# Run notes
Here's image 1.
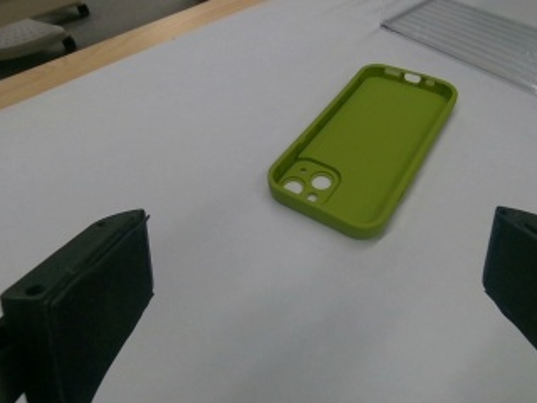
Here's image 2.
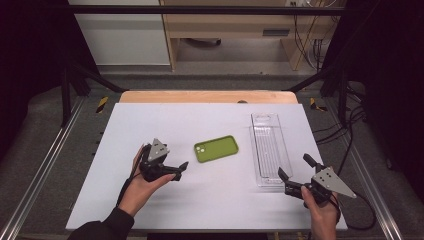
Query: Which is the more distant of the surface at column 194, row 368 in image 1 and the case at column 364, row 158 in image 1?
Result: The case at column 364, row 158 in image 1
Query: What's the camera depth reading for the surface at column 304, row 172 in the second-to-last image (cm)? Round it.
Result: About 24 cm
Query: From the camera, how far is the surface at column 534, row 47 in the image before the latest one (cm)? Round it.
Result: About 30 cm
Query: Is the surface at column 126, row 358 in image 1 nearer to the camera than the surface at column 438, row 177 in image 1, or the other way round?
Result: The surface at column 126, row 358 in image 1
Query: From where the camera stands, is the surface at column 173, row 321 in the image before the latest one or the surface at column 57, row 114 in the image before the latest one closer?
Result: The surface at column 173, row 321 in the image before the latest one
